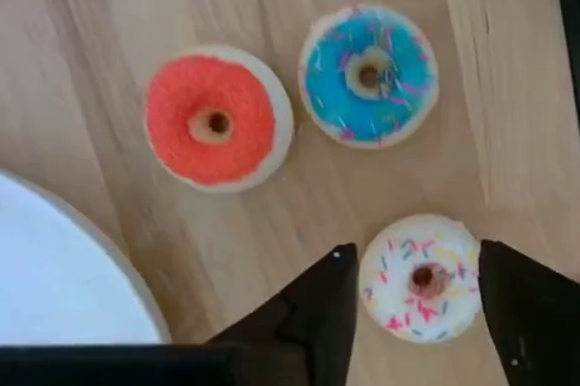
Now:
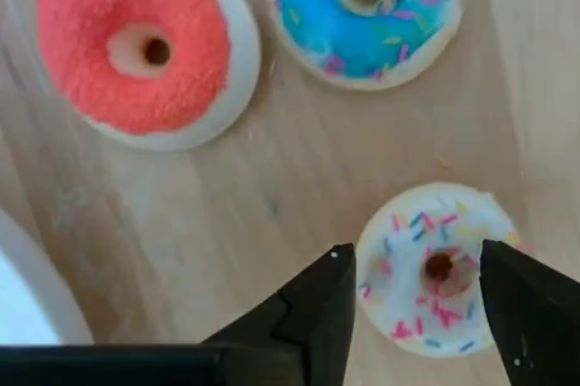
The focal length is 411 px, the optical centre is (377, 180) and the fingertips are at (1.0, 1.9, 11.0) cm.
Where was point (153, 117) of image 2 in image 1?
[220, 173]
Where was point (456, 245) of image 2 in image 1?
[435, 261]
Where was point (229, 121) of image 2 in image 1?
[270, 173]
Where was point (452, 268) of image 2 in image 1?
[432, 277]
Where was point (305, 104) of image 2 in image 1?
[325, 158]
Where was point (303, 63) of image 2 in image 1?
[325, 131]
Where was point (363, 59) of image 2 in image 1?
[368, 130]
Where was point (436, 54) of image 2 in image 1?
[419, 123]
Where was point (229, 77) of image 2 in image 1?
[273, 144]
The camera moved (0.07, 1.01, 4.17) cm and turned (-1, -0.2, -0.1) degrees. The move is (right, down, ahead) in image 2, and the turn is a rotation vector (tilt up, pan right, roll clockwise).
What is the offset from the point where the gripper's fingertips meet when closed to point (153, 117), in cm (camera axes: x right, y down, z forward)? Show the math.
Same point in image 1: (220, 173)
Lens distortion: small
Corrected for the turn = (220, 173) rotated by (1, 0.2, 0.1) degrees = (222, 166)
Parallax in x = 222 - 153 = 69 px
Pixels from centre = 222 - 377 = -155 px
Depth = (focal length · move right - pixels from centre · move ahead) / parallax = (411 · 0.07 - (-155) · 4.17) / 69 = (28.77 - (-646.35)) / 69 = 675.12 / 69 = 9.8 cm
Right of the camera = (x - centre x) · depth / focal length = (153 - 377) · 9.8 / 411 = -5.3 cm
Down from the camera = (y - centre y) · depth / focal length = (117 - 180) · 9.8 / 411 = -1.5 cm
From the fingertips = (right, down, depth) - fingertips = (-5.3, -1.5, 9.8) - (1.0, 1.9, 11.0) = (-6.3, -3.4, -1.2) cm
If I closed now, would that point be between the fingertips? no
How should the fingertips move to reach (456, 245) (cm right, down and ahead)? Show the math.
Same point in image 1: (435, 261)
Lens distortion: small
Corrected for the turn = (435, 261) rotated by (1, 0.2, 0.1) degrees = (436, 254)
Parallax in x = 436 - 456 = -20 px
Pixels from centre = 436 - 377 = 59 px
Depth = (focal length · move right - pixels from centre · move ahead) / parallax = (411 · 0.07 - 59 · 4.17) / (-20) = (28.77 - 246.03) / (-20) = -217.26 / (-20) = 10.9 cm
Right of the camera = (x - centre x) · depth / focal length = (456 - 377) · 10.9 / 411 = 2.1 cm
Down from the camera = (y - centre y) · depth / focal length = (245 - 180) · 10.9 / 411 = 1.7 cm
From the fingertips = (right, down, depth) - fingertips = (2.1, 1.7, 10.9) - (1.0, 1.9, 11.0) = (1.1, -0.2, -0.1) cm
If I closed now, would that point be between the fingertips? yes
